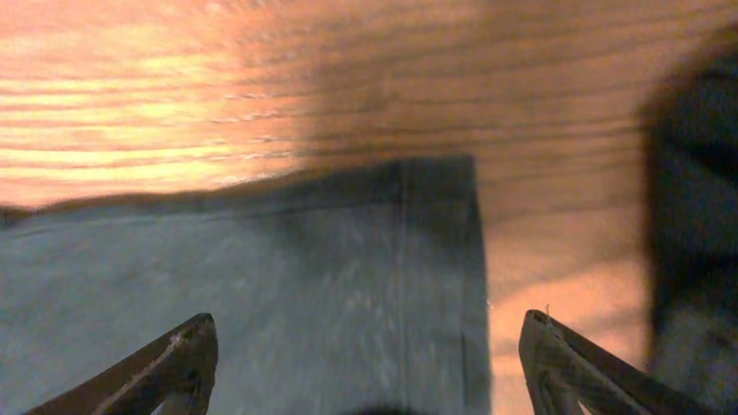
Operator: What's the approach distance from the fingertips to the dark garment seen at (329, 265) in mm? Roughly is fine. Number only.
Robot: 44
Operator: Is the dark garment seen at (329, 265) to the gripper's left or to its right?
Robot: left
